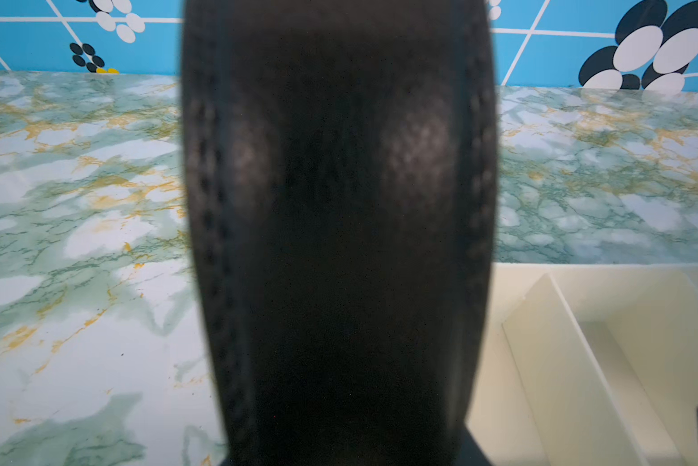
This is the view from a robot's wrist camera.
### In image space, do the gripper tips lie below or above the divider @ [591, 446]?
Above

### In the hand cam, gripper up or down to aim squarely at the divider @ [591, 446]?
Down

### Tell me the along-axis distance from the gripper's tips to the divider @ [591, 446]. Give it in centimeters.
Around 0.8 cm

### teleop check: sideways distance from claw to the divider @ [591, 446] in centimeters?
10.5 cm right

